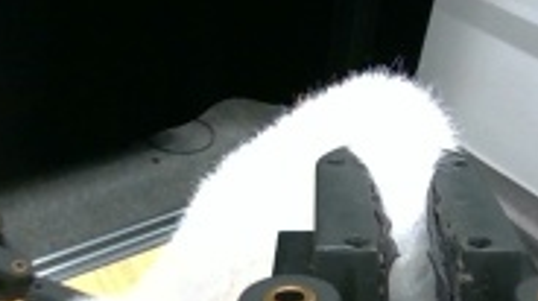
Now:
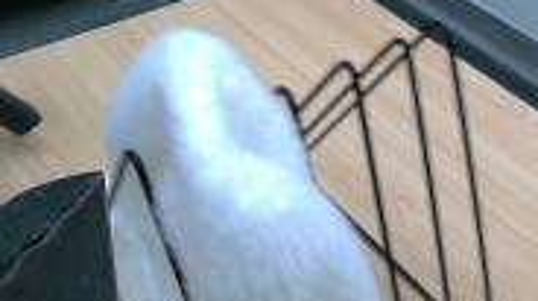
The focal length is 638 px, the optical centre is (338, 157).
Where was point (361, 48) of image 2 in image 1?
hidden
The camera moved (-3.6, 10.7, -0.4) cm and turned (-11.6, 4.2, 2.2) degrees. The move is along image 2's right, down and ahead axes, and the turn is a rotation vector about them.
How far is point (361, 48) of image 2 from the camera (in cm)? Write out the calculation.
Match in image 1: hidden, so can't triangulate
Depth by eye: about 57.5 cm
